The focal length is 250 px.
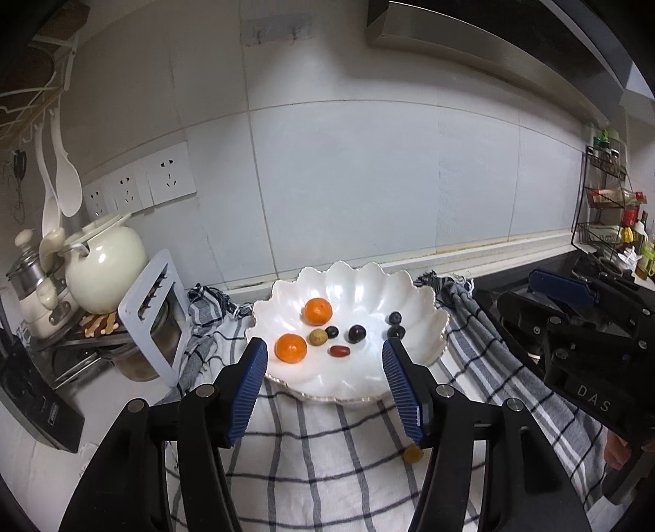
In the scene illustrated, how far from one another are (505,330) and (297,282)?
0.35m

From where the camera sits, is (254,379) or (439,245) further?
(439,245)

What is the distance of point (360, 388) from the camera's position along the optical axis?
0.30m

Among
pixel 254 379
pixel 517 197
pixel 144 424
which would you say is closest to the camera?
pixel 144 424

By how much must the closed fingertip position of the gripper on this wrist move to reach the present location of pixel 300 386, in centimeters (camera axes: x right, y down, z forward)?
(-2.9, 10.2, 16.3)

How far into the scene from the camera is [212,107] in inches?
11.68

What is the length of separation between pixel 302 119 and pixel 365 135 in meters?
0.11

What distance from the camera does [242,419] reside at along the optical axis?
76 mm

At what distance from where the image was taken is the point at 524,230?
20.90 inches

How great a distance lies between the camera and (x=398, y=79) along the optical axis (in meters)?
0.31

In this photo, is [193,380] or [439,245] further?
[439,245]

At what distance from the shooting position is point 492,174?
43.2 centimetres

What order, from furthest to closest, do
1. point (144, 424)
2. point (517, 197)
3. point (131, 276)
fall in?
point (517, 197), point (131, 276), point (144, 424)

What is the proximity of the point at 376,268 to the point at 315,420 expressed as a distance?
10.98 inches

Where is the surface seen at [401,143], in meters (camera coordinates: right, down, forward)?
(0.135, -0.235, 0.379)

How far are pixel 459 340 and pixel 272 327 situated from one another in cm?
29.0

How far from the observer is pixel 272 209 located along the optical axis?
40.7 cm

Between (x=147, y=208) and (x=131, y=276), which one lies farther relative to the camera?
(x=147, y=208)

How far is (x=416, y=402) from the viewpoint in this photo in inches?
2.81

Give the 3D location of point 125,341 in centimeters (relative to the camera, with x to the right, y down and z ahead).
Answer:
(-26.3, 8.4, 24.7)

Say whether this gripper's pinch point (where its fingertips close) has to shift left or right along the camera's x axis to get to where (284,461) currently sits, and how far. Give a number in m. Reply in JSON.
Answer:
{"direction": "left", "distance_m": 0.045}

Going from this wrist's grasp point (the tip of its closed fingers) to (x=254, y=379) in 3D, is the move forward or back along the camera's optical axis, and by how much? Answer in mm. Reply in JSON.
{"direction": "back", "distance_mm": 35}

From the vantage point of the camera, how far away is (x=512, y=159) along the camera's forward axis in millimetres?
417

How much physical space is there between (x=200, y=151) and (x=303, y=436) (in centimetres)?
43.4

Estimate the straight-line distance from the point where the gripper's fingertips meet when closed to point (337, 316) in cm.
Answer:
30.0

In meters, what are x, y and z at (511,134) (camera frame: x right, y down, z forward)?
(0.428, -0.329, 0.382)

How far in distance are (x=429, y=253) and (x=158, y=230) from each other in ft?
1.79
